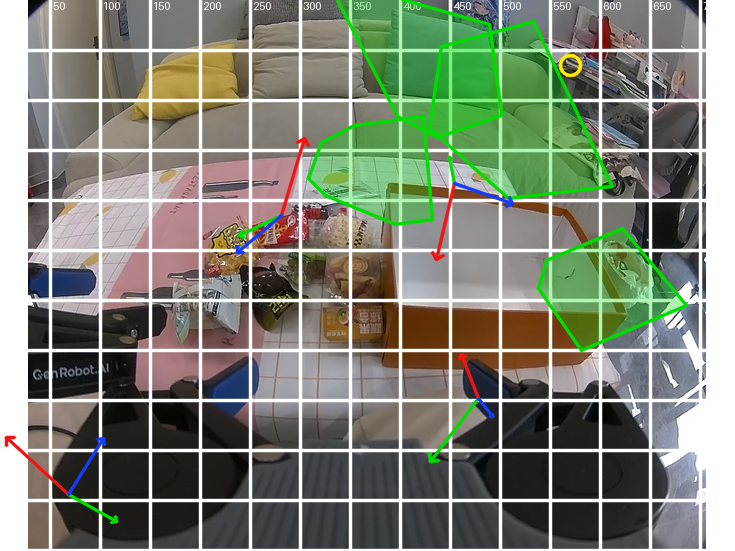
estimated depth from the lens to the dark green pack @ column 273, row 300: 15.3 inches
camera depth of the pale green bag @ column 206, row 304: 13.4 inches
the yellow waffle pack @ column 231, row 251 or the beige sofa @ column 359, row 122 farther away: The beige sofa
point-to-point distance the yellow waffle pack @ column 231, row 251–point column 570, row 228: 20.2 inches
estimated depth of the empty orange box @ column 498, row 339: 12.2 inches
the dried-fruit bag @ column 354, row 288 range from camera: 14.7 inches
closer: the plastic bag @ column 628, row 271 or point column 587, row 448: Point column 587, row 448
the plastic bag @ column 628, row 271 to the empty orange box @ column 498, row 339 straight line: 34.9 inches
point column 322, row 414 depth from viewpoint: 12.6 inches
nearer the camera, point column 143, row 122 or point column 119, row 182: Point column 119, row 182
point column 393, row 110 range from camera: 36.8 inches
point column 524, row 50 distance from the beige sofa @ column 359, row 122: 44.8 inches
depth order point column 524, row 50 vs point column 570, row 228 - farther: Point column 524, row 50
